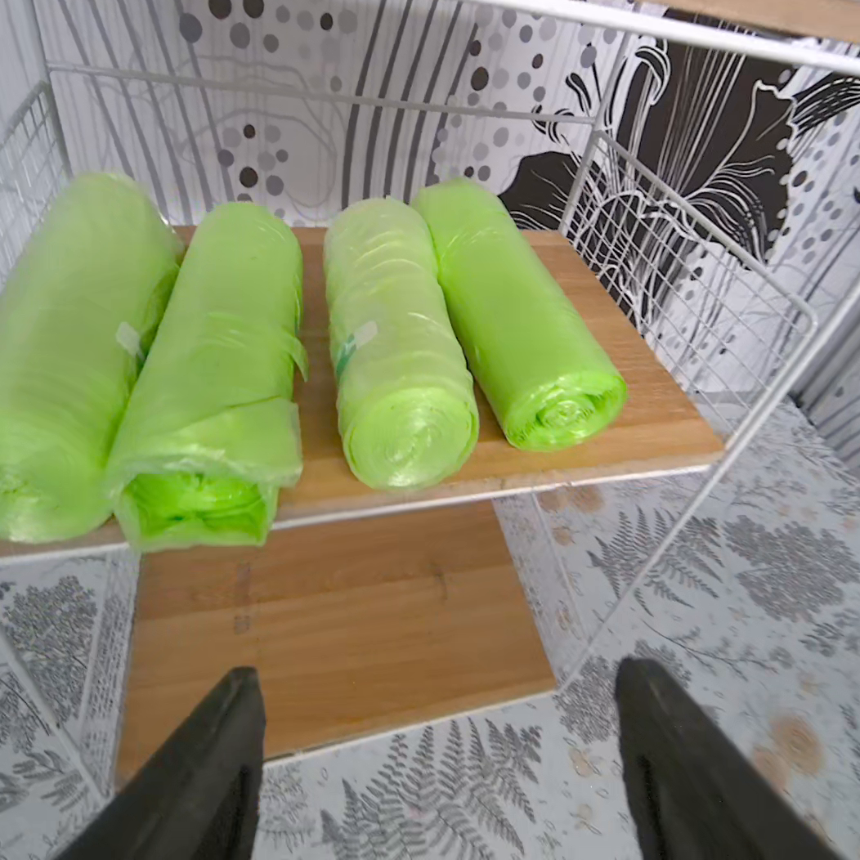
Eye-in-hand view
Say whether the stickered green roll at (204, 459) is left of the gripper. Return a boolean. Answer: true
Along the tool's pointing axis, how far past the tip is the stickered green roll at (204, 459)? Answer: Approx. 59 mm.
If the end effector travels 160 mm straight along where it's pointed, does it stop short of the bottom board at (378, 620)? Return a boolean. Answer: true
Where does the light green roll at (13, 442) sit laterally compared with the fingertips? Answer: 111 mm left, roughly.
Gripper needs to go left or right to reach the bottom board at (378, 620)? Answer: Going by the photo, left.
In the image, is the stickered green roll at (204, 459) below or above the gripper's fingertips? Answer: In the image, the stickered green roll at (204, 459) is above the gripper's fingertips.
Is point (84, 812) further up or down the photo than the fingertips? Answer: Point (84, 812) is further down in the photo.
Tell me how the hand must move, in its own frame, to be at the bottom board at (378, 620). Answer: Move the gripper 41 mm left, 252 mm down and 227 mm forward.
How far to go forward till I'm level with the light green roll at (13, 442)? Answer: 60 mm or so.
